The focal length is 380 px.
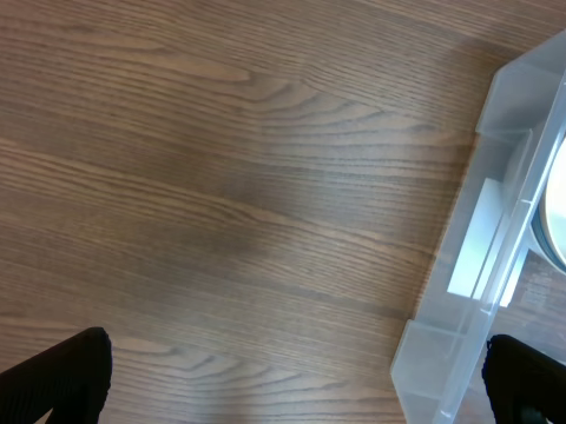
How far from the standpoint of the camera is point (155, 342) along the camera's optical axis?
0.397 m

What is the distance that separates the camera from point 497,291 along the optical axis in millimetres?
254

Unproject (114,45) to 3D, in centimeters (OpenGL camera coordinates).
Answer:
(-15.4, 15.3, -35.7)

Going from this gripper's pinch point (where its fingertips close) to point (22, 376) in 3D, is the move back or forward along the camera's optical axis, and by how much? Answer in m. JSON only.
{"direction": "back", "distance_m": 0.025}

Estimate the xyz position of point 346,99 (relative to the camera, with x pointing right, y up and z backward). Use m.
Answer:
(0.061, 0.109, -0.367)

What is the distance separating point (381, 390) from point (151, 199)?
1.029 ft

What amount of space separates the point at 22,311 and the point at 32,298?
0.017 metres

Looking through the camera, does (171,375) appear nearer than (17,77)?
No

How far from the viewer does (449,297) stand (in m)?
0.394

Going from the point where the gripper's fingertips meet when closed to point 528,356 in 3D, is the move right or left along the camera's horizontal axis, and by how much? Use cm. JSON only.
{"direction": "right", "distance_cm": 4.8}

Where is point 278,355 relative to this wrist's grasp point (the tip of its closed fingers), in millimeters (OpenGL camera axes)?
(-8, -116, -306)

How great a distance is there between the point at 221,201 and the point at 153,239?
76mm

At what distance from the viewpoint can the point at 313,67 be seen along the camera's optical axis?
0.363 m

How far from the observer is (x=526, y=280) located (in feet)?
1.292

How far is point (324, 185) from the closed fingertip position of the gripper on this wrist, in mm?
292

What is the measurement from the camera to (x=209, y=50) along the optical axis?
1.178 feet

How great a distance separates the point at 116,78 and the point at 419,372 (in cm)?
40.5

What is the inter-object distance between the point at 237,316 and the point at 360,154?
20.5 cm

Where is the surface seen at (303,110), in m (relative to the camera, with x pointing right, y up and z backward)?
(0.020, 0.098, -0.368)

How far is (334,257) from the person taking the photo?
0.388m

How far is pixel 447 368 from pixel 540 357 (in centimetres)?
25.0

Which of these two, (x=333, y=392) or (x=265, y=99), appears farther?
(x=333, y=392)

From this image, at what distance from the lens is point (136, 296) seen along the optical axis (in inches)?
15.35

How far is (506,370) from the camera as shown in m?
0.083
